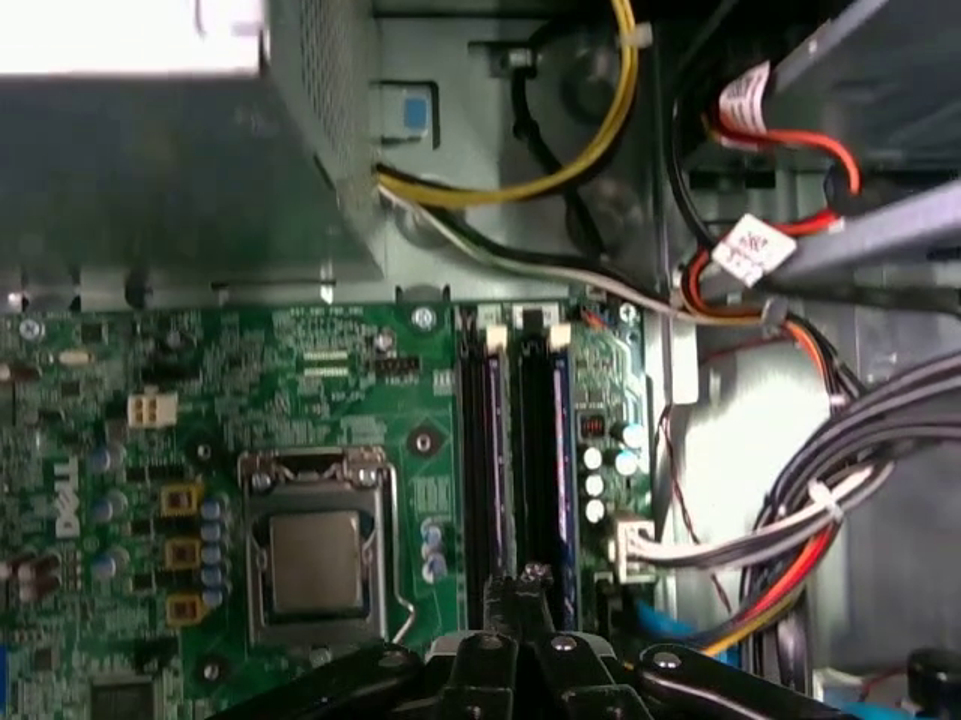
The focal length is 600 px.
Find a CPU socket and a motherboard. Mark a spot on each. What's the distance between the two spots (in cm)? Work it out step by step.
CPU socket: pixel (319, 525), depth ≈ 19.9 cm
Motherboard: pixel (251, 494), depth ≈ 20.2 cm
Offset across the image ≈ 2.6 cm
Depth offset = 20.2 - 19.9 = 0.3 cm
Distance = √(offset across the image² + depth offset²) = √(2.6² + 0.3²) = 2.6 cm
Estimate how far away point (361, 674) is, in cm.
9.3
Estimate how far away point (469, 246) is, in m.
0.203
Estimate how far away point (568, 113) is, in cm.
22.5
